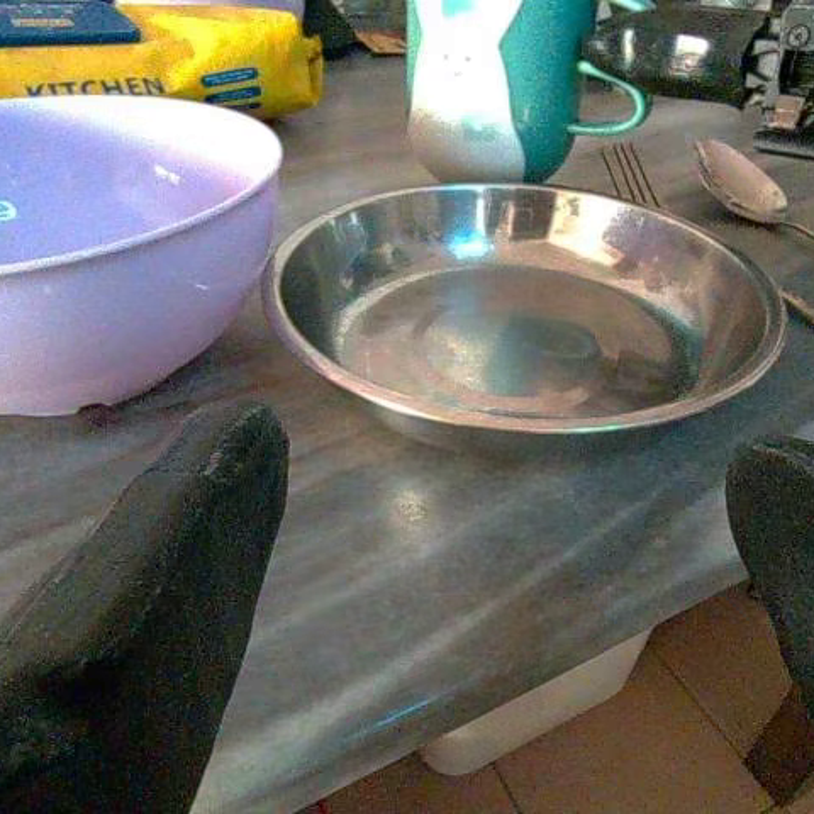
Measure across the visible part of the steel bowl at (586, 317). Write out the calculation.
Real size ≈ 14.8 cm
Edge pixels: (268, 317), (784, 317)
Size in the image = 784 - 268 = 516 px
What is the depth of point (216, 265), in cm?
17.4
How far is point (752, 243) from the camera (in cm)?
29.9
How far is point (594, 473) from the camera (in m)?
0.183
